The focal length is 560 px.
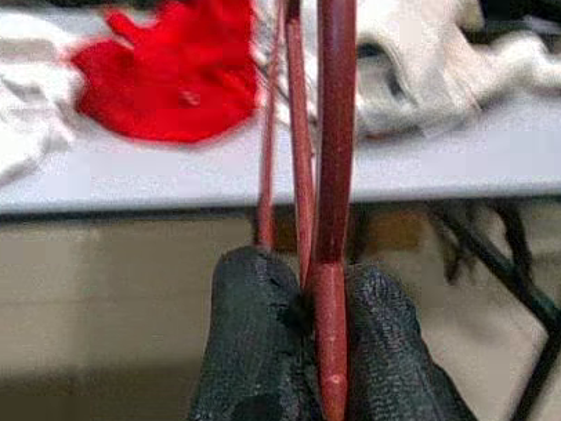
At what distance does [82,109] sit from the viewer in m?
0.528

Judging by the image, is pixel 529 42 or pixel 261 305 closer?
pixel 261 305

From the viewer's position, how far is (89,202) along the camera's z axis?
0.402 meters

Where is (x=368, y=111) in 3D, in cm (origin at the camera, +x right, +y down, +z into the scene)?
(7.9, -9.0, 52.5)

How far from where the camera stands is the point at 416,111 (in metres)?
0.554

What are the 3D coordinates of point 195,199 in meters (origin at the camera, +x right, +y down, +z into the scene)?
(-0.064, -0.008, 0.422)

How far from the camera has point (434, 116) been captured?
0.571 metres

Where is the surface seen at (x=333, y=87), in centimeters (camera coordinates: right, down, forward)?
(0.6, -1.4, 6.5)

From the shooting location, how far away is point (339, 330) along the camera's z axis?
70mm

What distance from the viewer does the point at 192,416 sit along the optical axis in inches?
2.48

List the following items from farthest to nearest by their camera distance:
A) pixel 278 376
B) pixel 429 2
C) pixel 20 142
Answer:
pixel 429 2, pixel 20 142, pixel 278 376

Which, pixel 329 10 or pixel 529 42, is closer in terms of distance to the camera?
pixel 329 10

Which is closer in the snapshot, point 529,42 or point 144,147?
point 144,147

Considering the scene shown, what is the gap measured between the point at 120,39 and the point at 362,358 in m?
0.849

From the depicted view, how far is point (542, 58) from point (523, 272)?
0.283m

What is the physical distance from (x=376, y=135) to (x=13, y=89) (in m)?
0.332

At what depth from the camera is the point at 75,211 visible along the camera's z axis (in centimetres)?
39.6

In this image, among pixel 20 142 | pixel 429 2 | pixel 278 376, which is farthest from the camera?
pixel 429 2

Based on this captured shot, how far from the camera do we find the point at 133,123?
19.93 inches

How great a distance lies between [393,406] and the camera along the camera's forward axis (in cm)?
6.0

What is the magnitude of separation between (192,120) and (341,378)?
478 millimetres

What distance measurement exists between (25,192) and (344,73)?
1.273 ft
